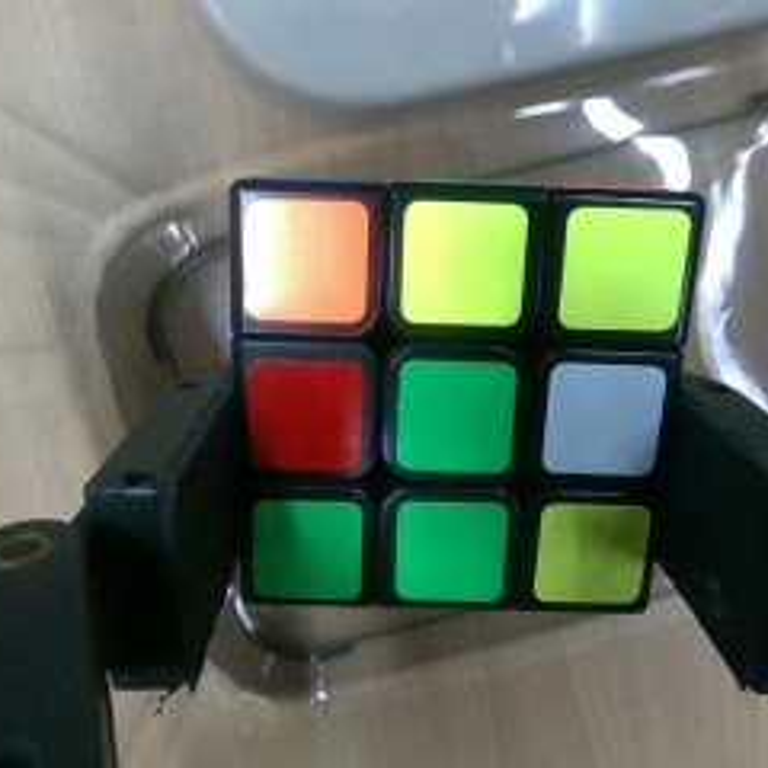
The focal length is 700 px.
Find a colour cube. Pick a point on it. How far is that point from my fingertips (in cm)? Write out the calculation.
Where the fingertips would meet: at (427, 437), depth ~ 11.2 cm
Colour cube: at (462, 312), depth ~ 9.1 cm
Forward = object depth - fingertip depth = 9.1 - 11.2 = -2.1 cm
Right of the fingertips ~ 0.3 cm
Down from the fingertips ~ -1.8 cm
Distance = sqrt(forward**2 + right**2 + down**2) = sqrt((-2.1)**2 + 0.3**2 + (-1.8)**2) = 2.8 cm
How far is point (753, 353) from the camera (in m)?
0.169
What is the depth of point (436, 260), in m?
0.090
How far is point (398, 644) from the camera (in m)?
0.174
